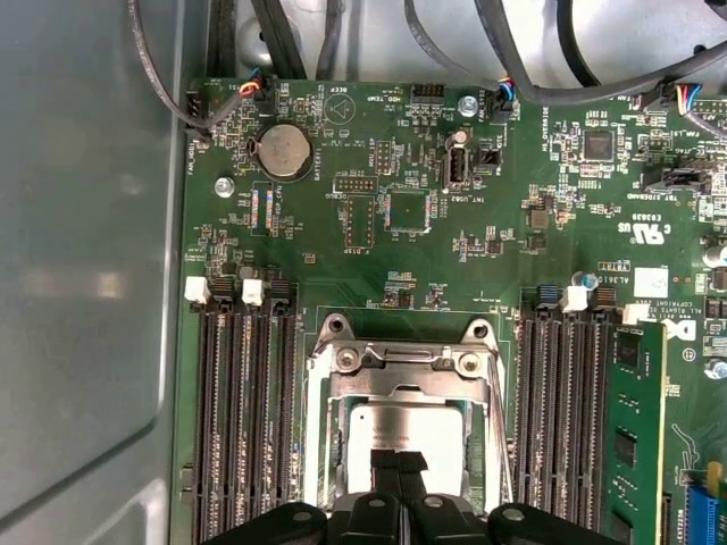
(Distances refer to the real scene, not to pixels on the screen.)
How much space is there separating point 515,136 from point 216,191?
11.9 centimetres

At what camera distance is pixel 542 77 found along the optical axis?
189mm

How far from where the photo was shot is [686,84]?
15.6 centimetres

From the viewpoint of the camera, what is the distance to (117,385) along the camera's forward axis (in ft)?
0.461

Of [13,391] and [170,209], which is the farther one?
[170,209]

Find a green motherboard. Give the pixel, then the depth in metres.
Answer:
(375, 265), 0.175 metres

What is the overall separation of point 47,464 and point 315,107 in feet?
0.475

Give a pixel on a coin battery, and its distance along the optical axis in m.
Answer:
(282, 151), 0.171 m

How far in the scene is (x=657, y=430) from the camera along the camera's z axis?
141mm

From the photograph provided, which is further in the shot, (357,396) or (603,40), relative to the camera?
(603,40)

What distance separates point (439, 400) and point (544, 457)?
0.047 metres

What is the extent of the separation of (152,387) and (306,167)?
0.100 m

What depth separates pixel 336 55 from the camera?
0.193 meters

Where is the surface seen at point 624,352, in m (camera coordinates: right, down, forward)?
(0.093, 0.026, 0.159)

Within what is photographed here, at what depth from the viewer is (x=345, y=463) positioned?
169 millimetres

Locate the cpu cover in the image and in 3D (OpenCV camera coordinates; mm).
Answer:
(400, 392), at (14, 42, 168)

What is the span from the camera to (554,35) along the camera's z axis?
0.617 feet

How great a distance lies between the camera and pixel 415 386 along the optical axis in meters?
0.169

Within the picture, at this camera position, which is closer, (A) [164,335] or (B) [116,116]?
(B) [116,116]

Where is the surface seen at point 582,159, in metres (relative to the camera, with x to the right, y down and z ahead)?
(0.086, -0.047, 0.175)
